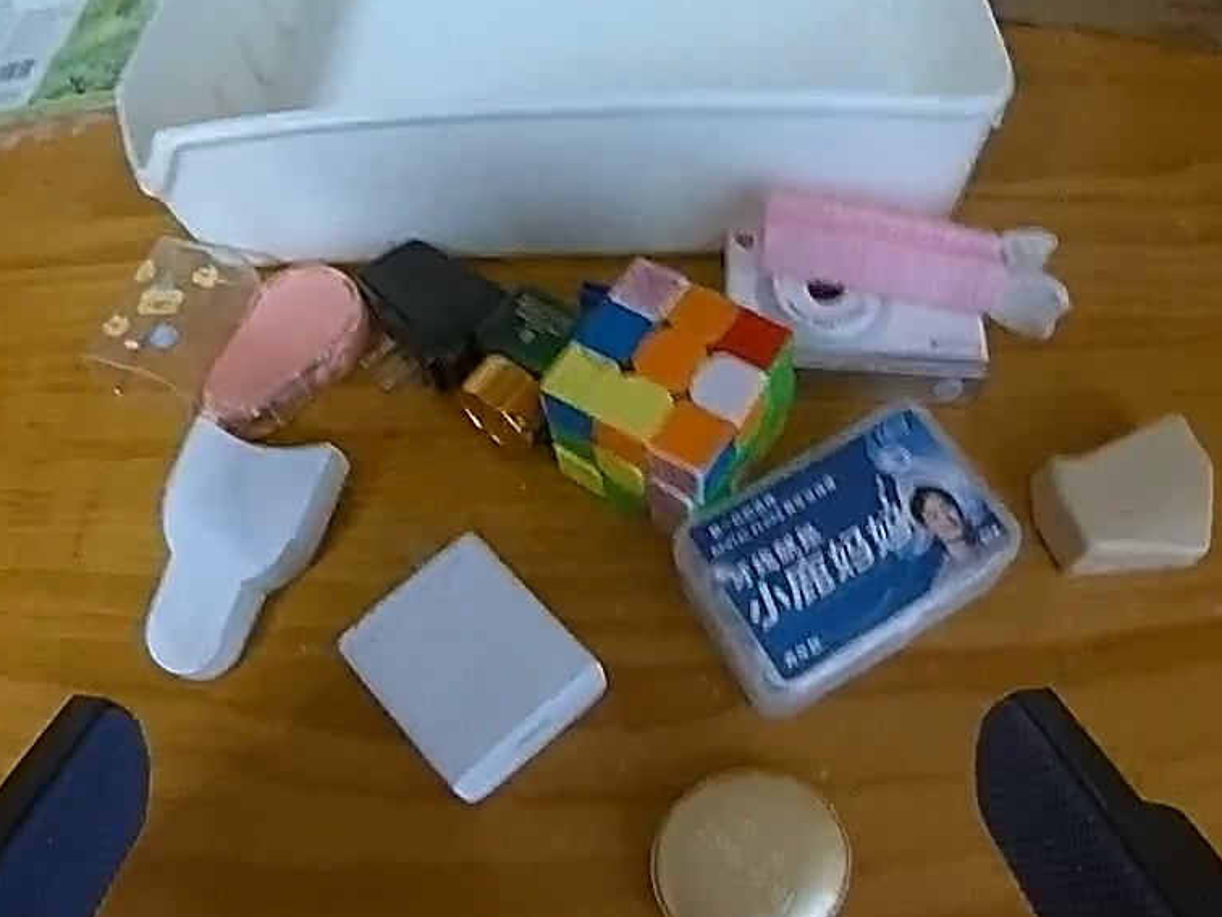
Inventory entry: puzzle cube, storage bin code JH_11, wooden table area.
How wide do my fingers need to spread to hold the white square adapter @ <472, 688>? Give it in inches.
Answer:
2.1 inches.
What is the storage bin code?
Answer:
The storage bin code is JH_11.
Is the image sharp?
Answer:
No, it's somewhat soft and blurry.
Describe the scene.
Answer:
Assorted small items lie on a wooden surface in front of a white open bin. They include a scrambled puzzle cube, a clear box with a blue label, a round gold case and several pale objects. Two dark gripper fingers reach in from the lower corners.
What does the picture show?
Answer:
A gripper's view of mixed small objects scattered on a wooden surface beside a white bin.
